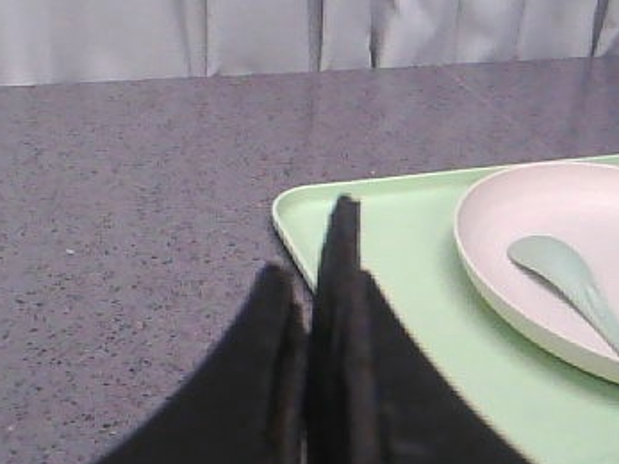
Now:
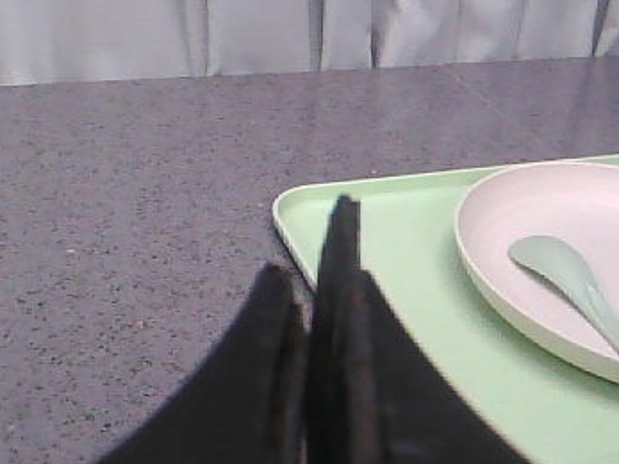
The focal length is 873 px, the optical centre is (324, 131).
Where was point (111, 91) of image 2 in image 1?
[110, 92]
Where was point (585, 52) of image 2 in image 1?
[585, 52]
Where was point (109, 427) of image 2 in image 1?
[108, 427]
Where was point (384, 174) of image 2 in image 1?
[383, 174]
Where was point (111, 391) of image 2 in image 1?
[110, 392]
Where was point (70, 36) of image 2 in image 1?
[69, 37]
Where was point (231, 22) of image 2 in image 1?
[230, 22]
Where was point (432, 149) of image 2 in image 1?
[431, 149]
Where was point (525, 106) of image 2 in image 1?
[524, 106]
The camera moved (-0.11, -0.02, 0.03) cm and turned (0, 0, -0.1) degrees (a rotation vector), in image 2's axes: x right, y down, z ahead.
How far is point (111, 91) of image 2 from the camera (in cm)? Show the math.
In image 1: (110, 92)
Lens distortion: small
Corrected for the turn = (110, 92) rotated by (0, 0, 0.1) degrees = (110, 92)
Shift in x = 110 - 111 = -1 px, too small to triangulate
Depth by eye: about 73.2 cm
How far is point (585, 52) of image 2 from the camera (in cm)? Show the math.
In image 1: (585, 52)
Lens distortion: small
Corrected for the turn = (585, 52) rotated by (0, 0, 0.1) degrees = (585, 52)
Shift in x = 585 - 585 = 0 px, too small to triangulate
Depth by eye: about 92.9 cm
